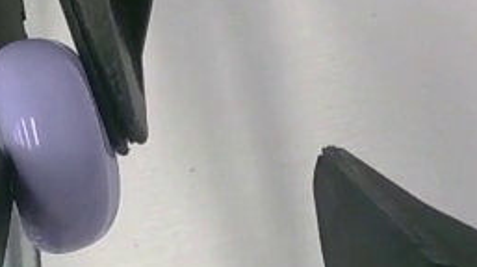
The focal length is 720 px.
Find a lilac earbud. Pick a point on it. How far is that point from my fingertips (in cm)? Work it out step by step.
Where the fingertips would meet: pixel (164, 161), depth ≈ 14.9 cm
Lilac earbud: pixel (51, 130), depth ≈ 14.8 cm
Forward = object depth − fingertip depth = 14.8 − 14.9 = -0.1 cm
Right of the fingertips ≈ -2.3 cm
Down from the fingertips ≈ -0.6 cm
Straight-line distance = √(forward² + right² + down²) = √((-0.1)² + (-2.3)² + (-0.6)²) = 2.4 cm
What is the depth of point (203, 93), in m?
0.462
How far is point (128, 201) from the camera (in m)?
0.449
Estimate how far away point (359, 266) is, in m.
0.115
